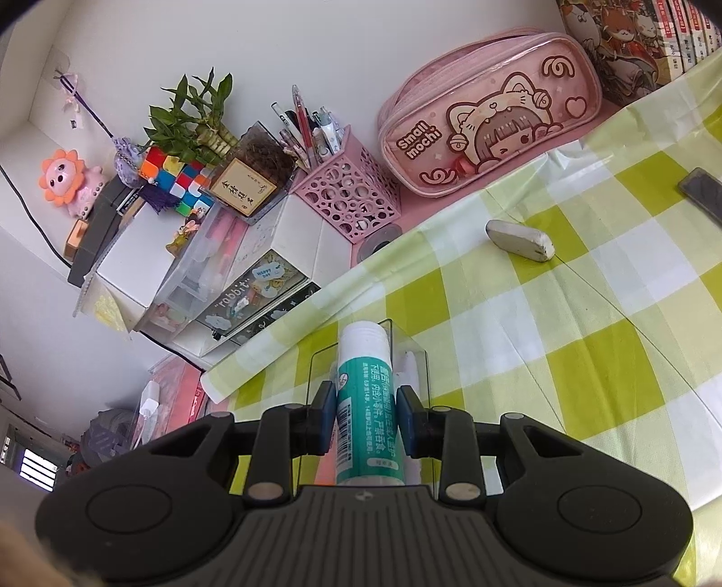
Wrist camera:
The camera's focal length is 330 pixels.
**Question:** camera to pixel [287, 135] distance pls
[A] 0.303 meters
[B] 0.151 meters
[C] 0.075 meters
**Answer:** A

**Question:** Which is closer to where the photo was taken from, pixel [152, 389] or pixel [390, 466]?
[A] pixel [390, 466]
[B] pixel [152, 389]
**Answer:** A

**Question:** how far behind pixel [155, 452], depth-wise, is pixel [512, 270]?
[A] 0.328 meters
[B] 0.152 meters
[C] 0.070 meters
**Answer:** B

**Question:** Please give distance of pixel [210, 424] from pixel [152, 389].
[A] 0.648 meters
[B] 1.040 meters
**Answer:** A

